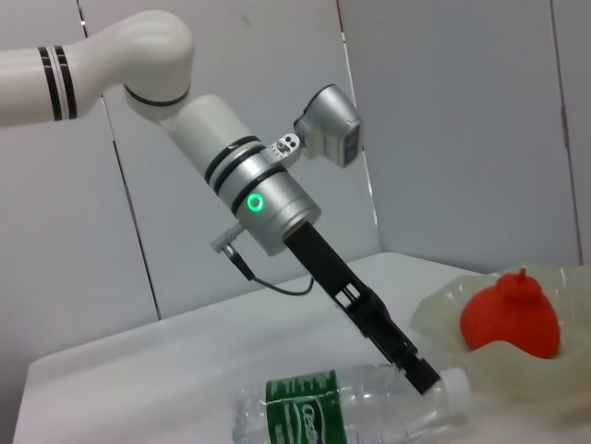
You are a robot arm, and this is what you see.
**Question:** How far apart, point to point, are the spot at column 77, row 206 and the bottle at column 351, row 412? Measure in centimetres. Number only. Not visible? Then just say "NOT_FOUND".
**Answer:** 56.1

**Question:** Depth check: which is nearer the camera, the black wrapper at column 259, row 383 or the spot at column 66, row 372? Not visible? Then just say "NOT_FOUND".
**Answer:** NOT_FOUND

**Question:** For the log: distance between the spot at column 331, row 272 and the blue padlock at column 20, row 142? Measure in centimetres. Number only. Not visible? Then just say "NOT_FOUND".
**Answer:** NOT_FOUND

